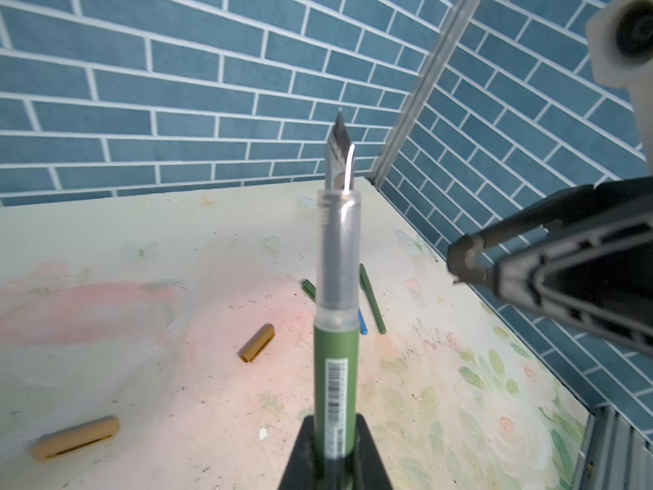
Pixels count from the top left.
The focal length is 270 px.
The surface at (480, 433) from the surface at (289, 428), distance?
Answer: 29.3 cm.
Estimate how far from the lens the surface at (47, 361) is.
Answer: 27.5 cm.
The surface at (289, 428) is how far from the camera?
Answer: 30.6 cm.
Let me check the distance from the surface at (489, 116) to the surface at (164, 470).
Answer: 76.7 cm.
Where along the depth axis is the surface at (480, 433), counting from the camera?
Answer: 38.7 cm.
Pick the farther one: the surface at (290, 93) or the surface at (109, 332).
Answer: The surface at (290, 93).
